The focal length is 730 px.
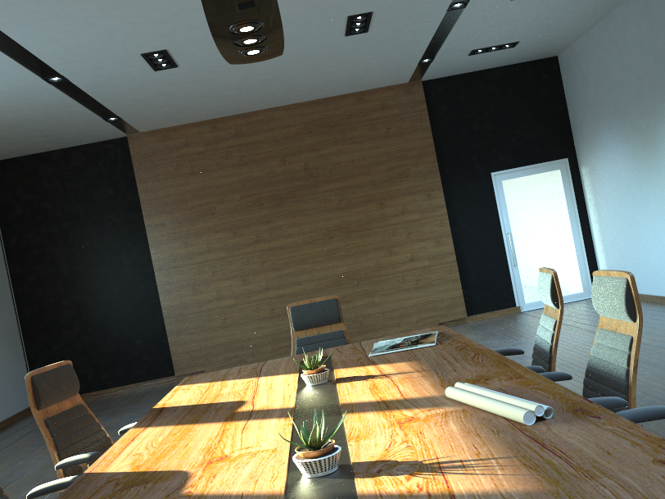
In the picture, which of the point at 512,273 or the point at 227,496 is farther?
the point at 512,273

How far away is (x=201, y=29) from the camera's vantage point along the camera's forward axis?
6857 mm

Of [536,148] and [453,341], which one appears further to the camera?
[536,148]

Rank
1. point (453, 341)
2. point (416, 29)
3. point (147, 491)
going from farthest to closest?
point (416, 29) → point (453, 341) → point (147, 491)

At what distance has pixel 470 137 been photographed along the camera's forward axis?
11.0m

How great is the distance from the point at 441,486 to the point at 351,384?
1.62 m

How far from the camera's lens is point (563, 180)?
1099 cm

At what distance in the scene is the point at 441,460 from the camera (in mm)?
1998

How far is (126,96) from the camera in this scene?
8.64 m

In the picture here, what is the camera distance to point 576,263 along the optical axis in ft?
36.1

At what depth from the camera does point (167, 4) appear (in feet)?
20.0

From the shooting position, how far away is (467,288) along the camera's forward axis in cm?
1094

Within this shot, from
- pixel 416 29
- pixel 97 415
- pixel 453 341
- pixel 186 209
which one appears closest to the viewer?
pixel 453 341

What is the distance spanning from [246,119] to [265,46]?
7.13 metres

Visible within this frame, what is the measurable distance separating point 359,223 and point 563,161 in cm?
324

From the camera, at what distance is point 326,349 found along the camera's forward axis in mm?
4879

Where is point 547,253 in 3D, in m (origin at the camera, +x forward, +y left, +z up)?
(11.00, -3.28, -0.06)

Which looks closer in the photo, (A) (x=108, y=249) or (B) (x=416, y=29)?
(B) (x=416, y=29)

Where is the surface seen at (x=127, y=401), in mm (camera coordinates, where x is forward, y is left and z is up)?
(9779, 2762, -2053)

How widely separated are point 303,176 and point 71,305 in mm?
3915

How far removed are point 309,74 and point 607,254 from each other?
5046 millimetres

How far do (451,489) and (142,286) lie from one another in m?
9.56

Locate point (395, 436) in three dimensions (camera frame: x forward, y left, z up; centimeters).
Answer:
(235, -21, -61)
